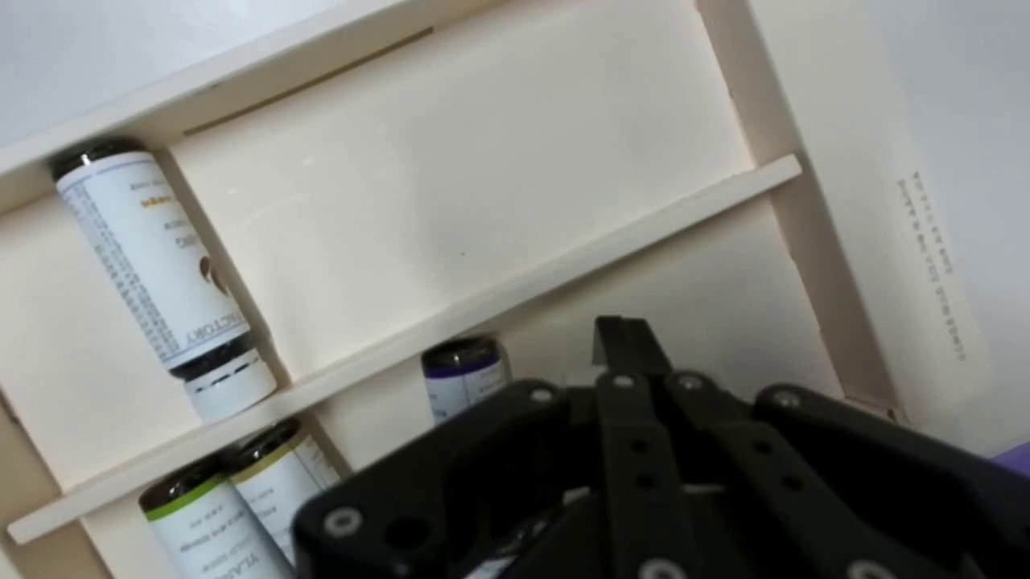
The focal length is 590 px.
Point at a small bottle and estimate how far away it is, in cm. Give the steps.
Pixel: (116, 191)
Edges: (88, 145), (246, 407)
Span in the image = sqrt((246 - 88)^2 + (407 - 145)^2) = 306 px
Actual span: about 8.1 cm
Distance from the camera = focal length * actual span / span in the image = 590 * 8.1 / 306 = 15.6 cm
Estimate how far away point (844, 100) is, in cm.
17.6
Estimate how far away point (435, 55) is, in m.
0.187
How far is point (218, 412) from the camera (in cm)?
16.5
